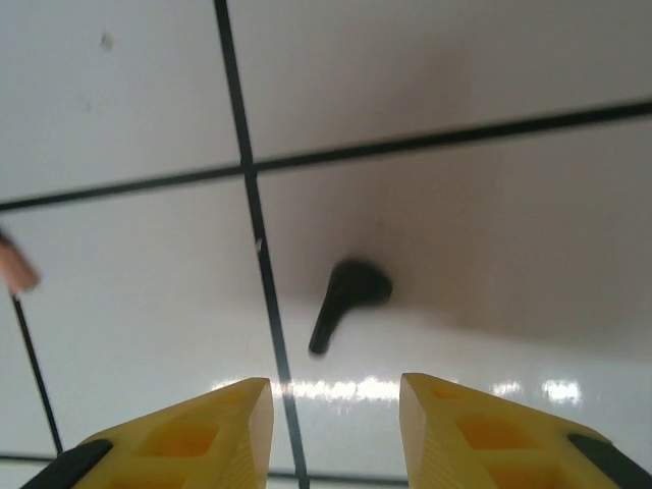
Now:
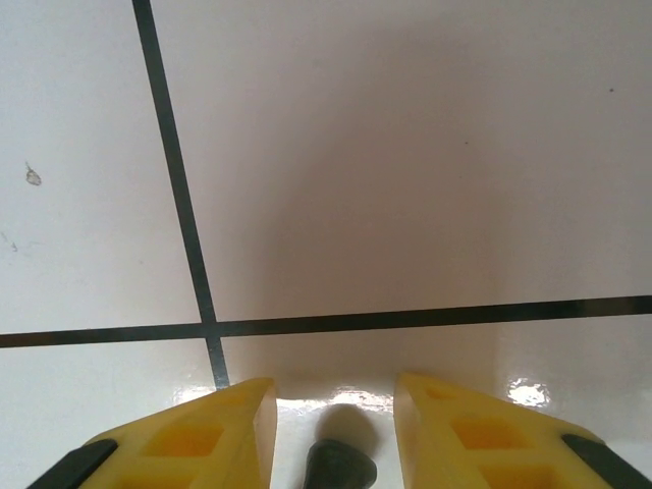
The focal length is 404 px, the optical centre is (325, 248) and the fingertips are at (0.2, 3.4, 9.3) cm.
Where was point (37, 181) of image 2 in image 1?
[109, 48]
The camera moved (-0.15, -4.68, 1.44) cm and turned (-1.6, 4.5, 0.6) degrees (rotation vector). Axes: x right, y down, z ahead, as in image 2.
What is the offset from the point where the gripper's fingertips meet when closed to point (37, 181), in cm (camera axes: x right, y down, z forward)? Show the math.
Match in image 1: (109, 48)
Lens distortion: small
Without the rotation = (109, 48) rotated by (1.6, -4.5, -0.6) degrees = (60, 26)
Parallax in y = 26 − 181 = -155 px
Pixels from centre = 26 − 248 = -222 px
Depth = (focal length × move down − pixels from centre × move ahead) ÷ parallax = (404 × (-4.68) − (-222) × 1.44) ÷ (-155) = (-1890.72 − (-319.68)) ÷ (-155) = -1571.04 ÷ (-155) = 10.1 cm
Right of the camera = (x − centre x) × depth ÷ focal length = (37 − 325) × 10.1 ÷ 404 = -7.2 cm
Down from the camera = (y − centre y) × depth ÷ focal length = (181 − 248) × 10.1 ÷ 404 = -1.7 cm
Offset = (right, down, depth) − fingertips = (-7.2, -1.7, 10.1) − (0.2, 3.4, 9.3) = (-7.4, -5.1, 0.8) cm
Between the fingers? no
